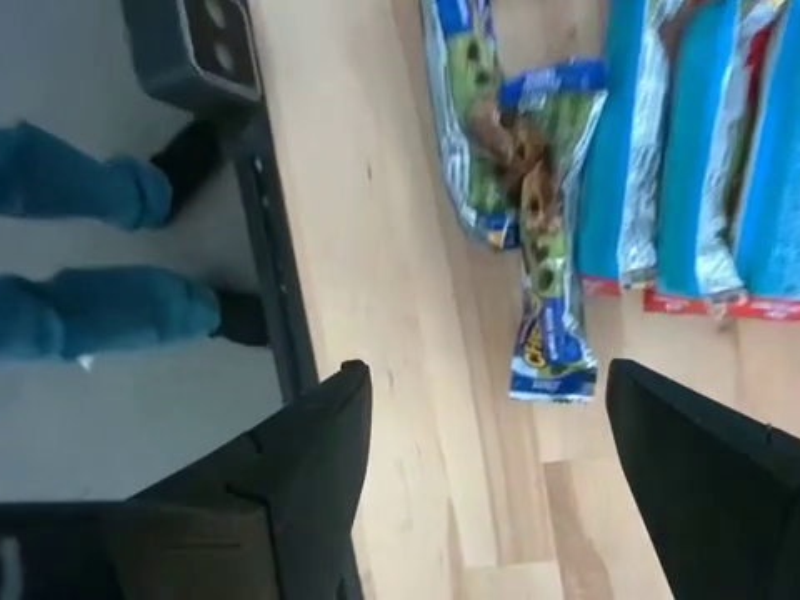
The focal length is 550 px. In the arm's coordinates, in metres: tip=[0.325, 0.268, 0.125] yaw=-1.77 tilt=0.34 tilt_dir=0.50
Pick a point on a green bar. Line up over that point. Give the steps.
Green bar: at (545, 250)
Spot straight below the gripper: (539, 318)
Error right in the picture: about 0.002 m
Error up in the picture: about 0.026 m
Picture right, in the arm's axes = (cos(yaw), sin(yaw)) = (cos(-1.77), sin(-1.77)) = (-0.198, -0.980)
Picture up, in the arm's axes = (-sin(yaw), cos(yaw)) = (0.980, -0.198)
Move = error right * picture right + error up * picture up = 0.002 * (-0.198, -0.980) + 0.026 * (0.980, -0.198) = (0.025, -0.007) m
Goal = tip + move = (0.325, 0.268) + (0.025, -0.007) = (0.350, 0.261) m
Distance to move = sqrt(0.025^2 + (-0.007)^2) = 0.026 m
Lined up already (within 0.02 m)? 0.026 >= 0.02, so no
